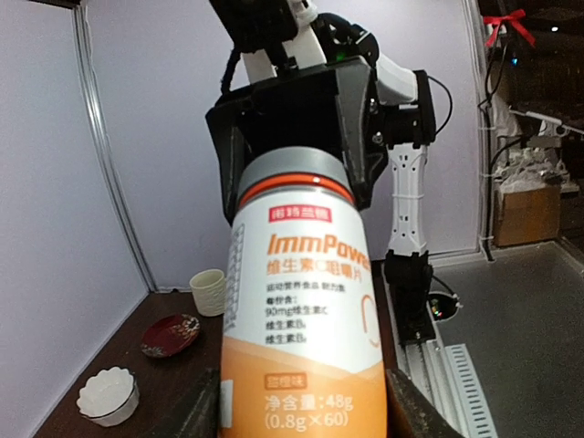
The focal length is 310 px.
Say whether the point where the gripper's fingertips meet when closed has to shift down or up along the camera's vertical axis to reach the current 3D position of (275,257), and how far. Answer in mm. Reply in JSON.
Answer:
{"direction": "up", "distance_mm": 44}

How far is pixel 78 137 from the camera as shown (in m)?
0.69

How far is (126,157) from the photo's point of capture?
2.588ft

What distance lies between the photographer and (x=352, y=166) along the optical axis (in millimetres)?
123

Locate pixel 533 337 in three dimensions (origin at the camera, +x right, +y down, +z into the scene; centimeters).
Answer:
(42.9, 20.0, 43.0)

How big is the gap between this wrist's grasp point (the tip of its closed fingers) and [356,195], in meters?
0.07

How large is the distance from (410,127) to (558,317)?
47.9cm

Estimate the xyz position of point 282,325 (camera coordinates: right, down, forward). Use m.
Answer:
(-0.005, 0.025, 0.075)

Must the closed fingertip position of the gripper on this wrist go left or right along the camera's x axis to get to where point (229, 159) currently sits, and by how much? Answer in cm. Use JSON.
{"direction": "left", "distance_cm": 3.6}

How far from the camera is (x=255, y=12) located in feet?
0.40

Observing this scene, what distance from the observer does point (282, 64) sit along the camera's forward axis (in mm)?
164

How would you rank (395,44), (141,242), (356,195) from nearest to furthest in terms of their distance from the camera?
(356,195), (395,44), (141,242)

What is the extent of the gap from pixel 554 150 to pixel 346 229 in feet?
2.84

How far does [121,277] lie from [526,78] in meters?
1.15

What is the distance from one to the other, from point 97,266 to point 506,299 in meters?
1.02

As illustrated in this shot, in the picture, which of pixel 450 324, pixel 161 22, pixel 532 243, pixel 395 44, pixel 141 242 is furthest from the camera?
pixel 141 242

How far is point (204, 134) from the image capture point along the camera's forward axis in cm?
73.3

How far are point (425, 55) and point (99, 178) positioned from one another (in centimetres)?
93.3

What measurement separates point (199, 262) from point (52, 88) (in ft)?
2.22

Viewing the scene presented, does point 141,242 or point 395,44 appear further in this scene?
point 141,242

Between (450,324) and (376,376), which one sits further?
(450,324)

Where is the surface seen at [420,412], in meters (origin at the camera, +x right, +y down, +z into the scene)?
(0.031, 0.048, 0.065)

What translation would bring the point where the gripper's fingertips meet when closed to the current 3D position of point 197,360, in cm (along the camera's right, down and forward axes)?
(-21.5, 22.2, 48.1)

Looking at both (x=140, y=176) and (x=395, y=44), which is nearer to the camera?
(x=395, y=44)

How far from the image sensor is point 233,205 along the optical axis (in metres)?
0.14

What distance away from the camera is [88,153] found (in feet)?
2.39

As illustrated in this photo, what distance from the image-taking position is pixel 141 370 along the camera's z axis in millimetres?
556
